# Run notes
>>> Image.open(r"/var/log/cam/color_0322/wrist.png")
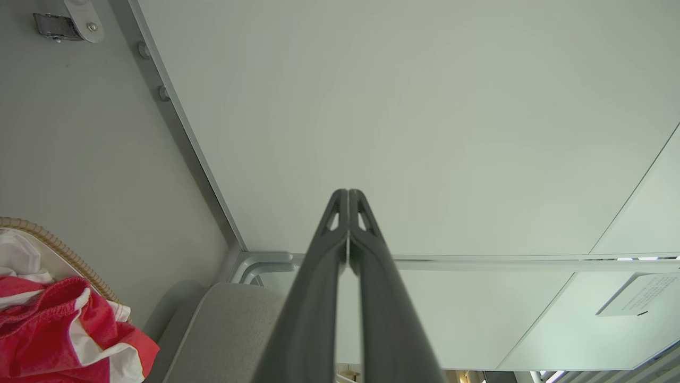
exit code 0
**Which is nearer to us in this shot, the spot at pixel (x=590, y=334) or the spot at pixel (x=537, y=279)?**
spot at pixel (x=537, y=279)

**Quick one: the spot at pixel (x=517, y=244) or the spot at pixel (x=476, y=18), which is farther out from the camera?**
spot at pixel (x=517, y=244)

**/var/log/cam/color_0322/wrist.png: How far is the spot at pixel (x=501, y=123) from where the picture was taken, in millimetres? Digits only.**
546

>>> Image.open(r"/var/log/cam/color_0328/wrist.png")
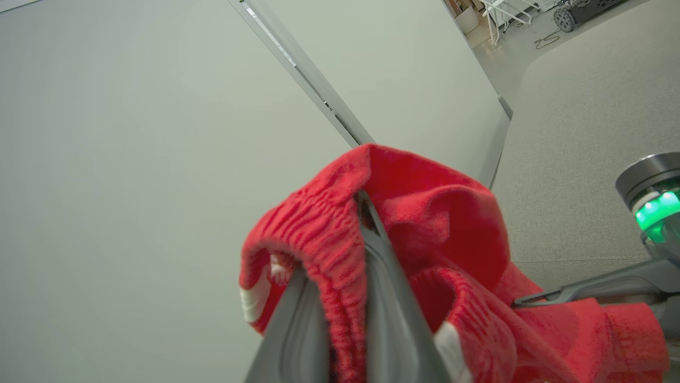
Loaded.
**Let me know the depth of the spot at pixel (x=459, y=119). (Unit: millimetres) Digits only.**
1073

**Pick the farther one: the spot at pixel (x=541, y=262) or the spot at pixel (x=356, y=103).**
spot at pixel (x=356, y=103)

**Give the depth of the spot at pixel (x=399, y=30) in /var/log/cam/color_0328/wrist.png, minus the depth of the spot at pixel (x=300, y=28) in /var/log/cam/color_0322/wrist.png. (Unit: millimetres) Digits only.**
488

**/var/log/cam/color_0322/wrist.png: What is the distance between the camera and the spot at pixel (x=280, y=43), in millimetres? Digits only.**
501

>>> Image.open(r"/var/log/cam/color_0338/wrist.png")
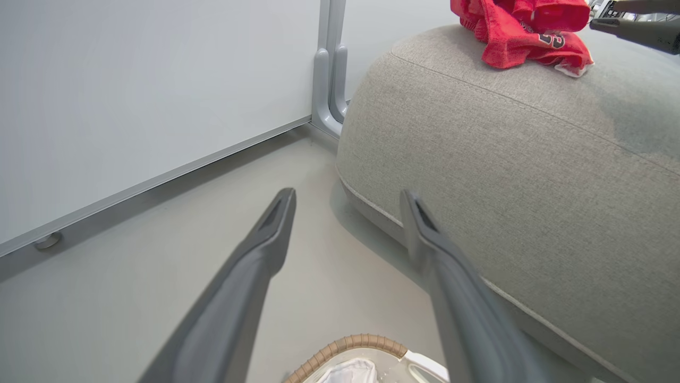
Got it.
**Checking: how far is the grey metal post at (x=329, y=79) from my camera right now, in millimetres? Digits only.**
651

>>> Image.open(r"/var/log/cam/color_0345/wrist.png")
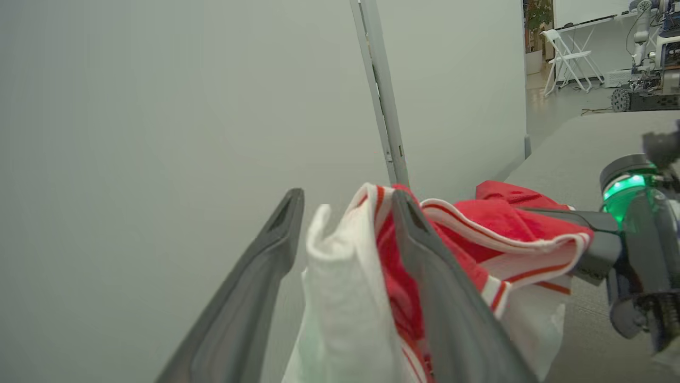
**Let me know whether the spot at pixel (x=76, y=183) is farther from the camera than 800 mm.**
No.

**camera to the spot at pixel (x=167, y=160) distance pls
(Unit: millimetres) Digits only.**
429

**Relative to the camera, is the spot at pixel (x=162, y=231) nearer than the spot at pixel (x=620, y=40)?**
Yes.

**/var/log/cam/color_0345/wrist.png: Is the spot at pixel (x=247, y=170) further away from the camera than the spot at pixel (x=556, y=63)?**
No.

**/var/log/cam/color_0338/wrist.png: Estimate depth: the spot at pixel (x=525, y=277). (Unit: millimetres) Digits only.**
299

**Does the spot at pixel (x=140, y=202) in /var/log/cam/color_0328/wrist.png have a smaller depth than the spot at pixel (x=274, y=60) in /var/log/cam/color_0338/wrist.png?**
Yes.

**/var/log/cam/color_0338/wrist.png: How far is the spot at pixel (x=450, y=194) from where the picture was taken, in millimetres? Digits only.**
314

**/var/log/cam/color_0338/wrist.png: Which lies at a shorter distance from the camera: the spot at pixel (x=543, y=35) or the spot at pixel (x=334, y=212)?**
spot at pixel (x=543, y=35)

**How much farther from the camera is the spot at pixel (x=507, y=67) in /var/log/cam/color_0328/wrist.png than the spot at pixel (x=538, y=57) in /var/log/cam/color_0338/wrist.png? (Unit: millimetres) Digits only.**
1981

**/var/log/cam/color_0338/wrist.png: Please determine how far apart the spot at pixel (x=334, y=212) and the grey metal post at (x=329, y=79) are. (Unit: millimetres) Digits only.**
341

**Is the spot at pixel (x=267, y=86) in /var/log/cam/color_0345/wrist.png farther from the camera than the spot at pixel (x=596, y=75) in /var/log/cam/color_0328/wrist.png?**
No.

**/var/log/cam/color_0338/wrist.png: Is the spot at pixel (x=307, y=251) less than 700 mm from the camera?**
Yes.

